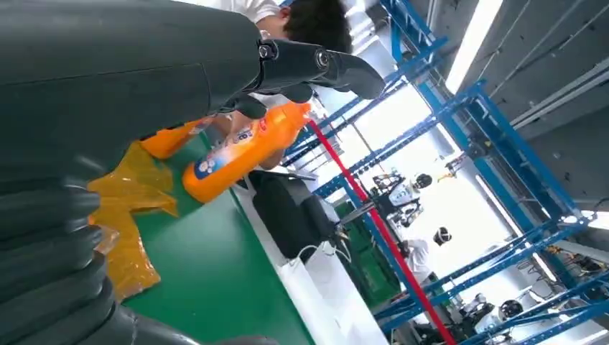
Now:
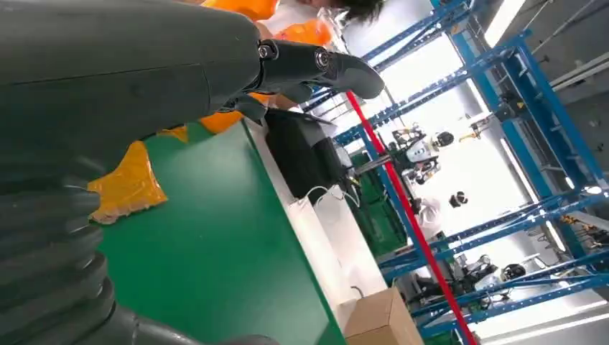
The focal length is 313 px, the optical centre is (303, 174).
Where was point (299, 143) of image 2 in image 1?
[285, 203]
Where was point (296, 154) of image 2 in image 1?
[284, 215]
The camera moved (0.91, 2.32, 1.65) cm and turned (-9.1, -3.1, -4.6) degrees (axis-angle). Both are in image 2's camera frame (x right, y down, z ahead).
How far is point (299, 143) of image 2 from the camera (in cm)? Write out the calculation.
In image 1: (285, 203)
Lens distortion: small
Corrected for the turn = (285, 203) rotated by (9.1, 3.1, 4.6) degrees = (302, 152)
Shift in y = 152 − 143 = 9 px, too small to triangulate
Estimated depth ≈ 80.6 cm
